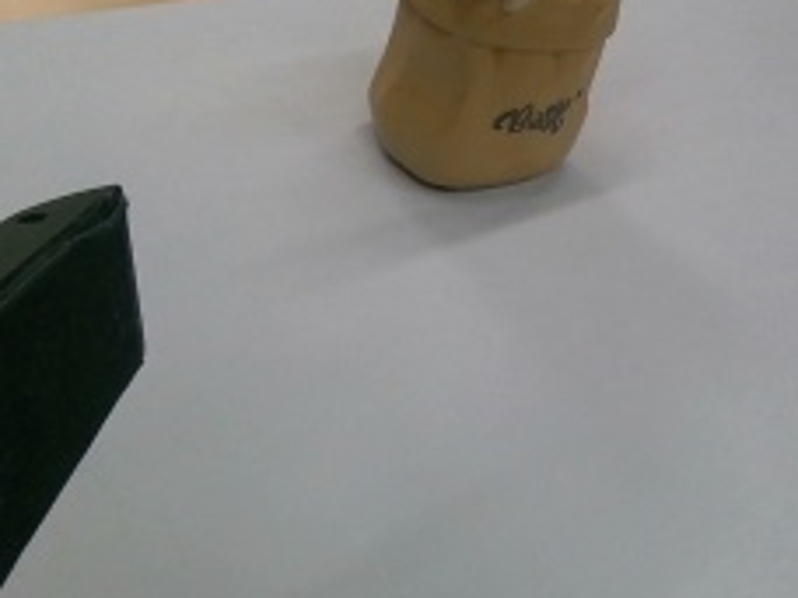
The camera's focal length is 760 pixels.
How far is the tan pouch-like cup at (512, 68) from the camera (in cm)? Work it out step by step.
Physical size ≈ 7.4 cm
Endpoints: (393, 34), (588, 91)
Size in pixels = √((588 - 393)² + (91 - 34)²) = 203 px
Depth = focal length × physical size / size in pixels = 760 × 7.4 / 203 = 27.7 cm
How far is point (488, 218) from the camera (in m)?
0.275
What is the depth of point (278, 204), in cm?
26.0
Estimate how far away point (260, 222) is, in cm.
25.1
